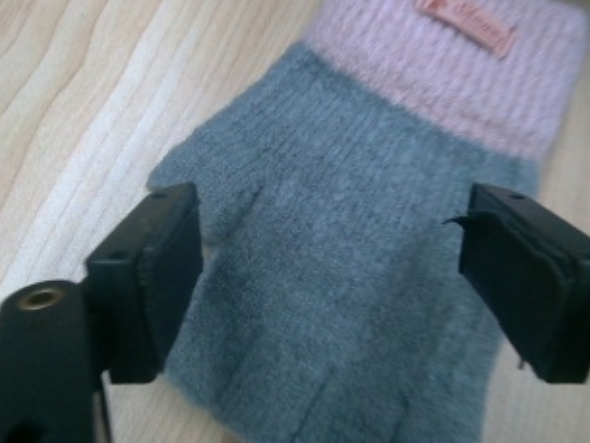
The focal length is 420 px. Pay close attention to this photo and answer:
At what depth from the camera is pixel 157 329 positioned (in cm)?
7.3

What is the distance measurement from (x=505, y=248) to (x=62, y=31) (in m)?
0.170

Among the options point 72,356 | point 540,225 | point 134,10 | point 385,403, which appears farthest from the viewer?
point 134,10

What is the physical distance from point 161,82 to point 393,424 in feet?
0.448

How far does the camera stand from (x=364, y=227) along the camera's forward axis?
125 millimetres

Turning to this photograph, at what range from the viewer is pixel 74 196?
0.451 ft

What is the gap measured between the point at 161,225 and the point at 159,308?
0.052 feet

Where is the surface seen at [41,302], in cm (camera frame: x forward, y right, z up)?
(6.8, -4.1, -1.3)

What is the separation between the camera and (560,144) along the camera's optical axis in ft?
0.505

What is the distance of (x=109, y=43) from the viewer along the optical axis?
0.159 metres

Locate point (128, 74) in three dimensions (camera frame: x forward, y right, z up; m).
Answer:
(0.155, -0.061, 0.054)

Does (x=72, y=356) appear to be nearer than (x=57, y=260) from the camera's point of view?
Yes

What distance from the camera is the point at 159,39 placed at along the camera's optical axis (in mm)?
161

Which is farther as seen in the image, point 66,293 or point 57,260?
point 57,260

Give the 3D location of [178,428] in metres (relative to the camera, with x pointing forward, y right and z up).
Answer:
(0.116, -0.032, -0.057)

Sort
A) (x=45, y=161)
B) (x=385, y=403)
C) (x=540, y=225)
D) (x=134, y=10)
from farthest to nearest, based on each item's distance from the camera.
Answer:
(x=134, y=10), (x=45, y=161), (x=385, y=403), (x=540, y=225)

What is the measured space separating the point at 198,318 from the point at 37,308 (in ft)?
0.158

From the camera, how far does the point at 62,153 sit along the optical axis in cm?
14.2

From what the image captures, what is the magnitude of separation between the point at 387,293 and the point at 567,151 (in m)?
0.094

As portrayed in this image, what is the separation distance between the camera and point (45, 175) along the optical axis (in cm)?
13.9

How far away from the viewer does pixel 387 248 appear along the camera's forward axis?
124 mm

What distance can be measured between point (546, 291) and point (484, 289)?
0.021 m
